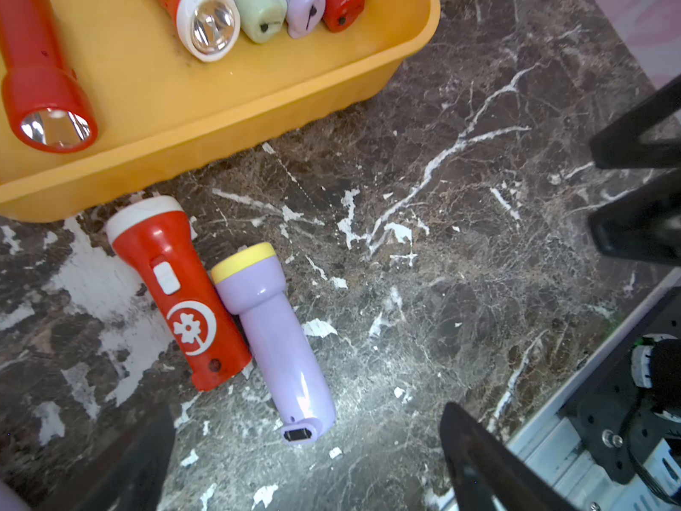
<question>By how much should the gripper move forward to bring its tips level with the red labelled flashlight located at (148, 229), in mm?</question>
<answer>96 millimeters</answer>
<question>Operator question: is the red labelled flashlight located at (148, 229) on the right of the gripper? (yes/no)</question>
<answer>No</answer>
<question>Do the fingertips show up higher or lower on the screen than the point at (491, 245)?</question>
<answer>Lower</answer>
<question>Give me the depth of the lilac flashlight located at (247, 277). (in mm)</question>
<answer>177 millimeters</answer>
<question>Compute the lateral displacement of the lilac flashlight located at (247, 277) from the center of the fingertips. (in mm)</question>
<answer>Left: 37 millimeters</answer>
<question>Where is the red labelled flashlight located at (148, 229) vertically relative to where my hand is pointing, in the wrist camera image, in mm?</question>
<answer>Up: 23 millimeters</answer>
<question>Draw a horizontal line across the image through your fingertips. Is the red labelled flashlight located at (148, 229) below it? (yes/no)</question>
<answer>No</answer>
